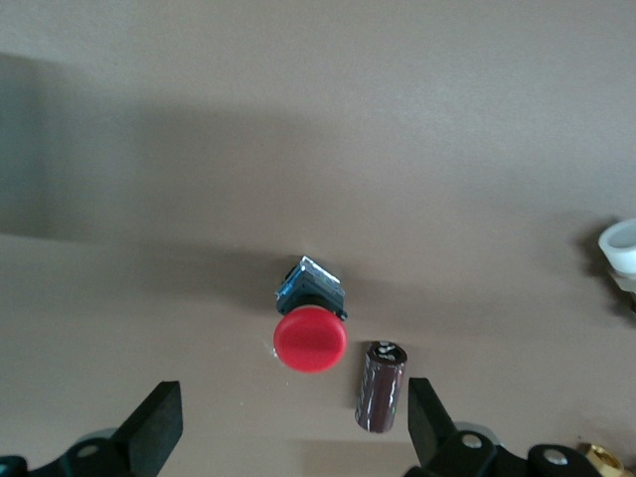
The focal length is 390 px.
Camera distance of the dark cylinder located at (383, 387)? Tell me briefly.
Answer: About 0.268m.
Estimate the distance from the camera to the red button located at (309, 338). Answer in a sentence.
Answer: It's about 0.195m away.
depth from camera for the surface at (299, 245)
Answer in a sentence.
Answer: Its depth is about 0.258m.
